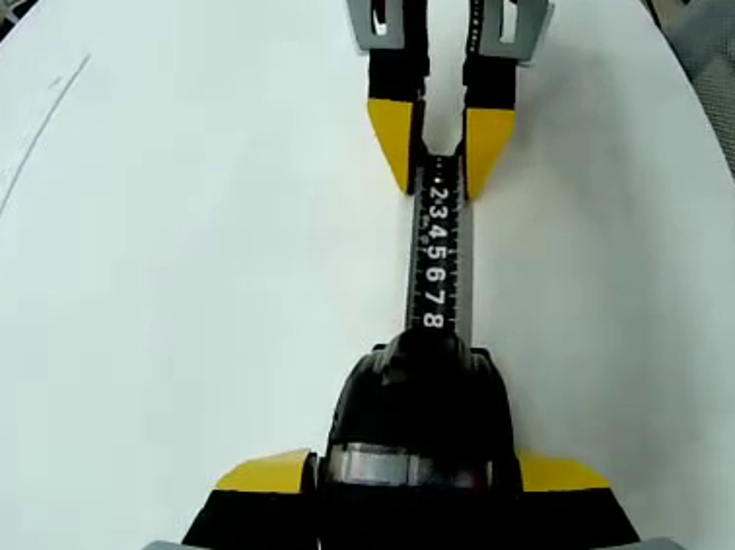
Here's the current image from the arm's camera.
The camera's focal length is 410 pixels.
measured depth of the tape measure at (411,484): 78 mm
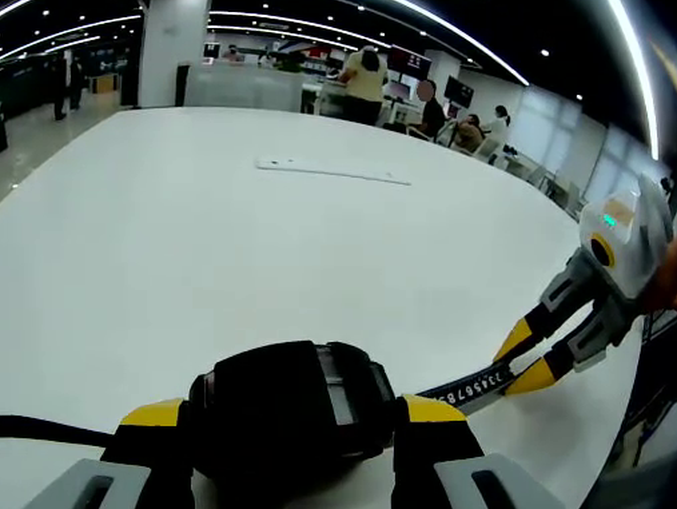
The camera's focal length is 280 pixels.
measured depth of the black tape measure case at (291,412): 71 mm
